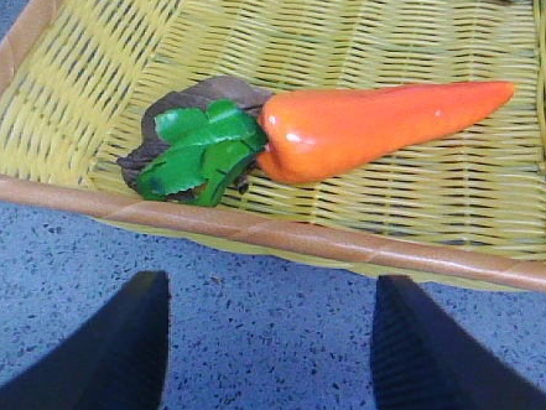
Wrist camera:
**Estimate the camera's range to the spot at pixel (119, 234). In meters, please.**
That's 0.296 meters.

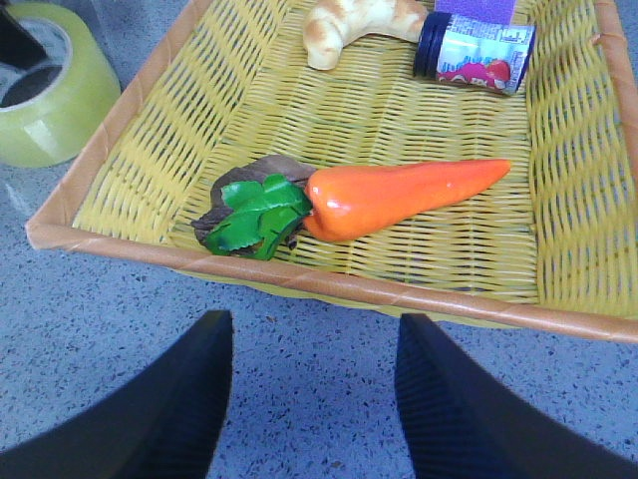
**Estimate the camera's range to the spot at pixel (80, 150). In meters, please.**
That's 0.360 meters.

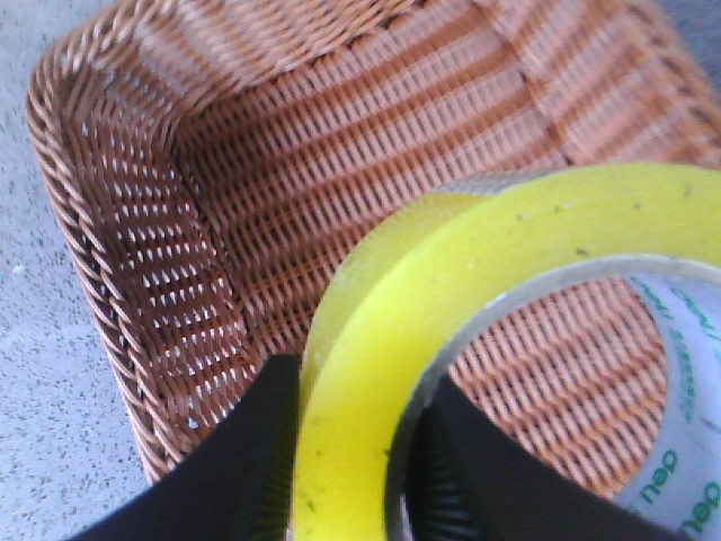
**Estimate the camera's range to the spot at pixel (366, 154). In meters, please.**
That's 0.277 meters.

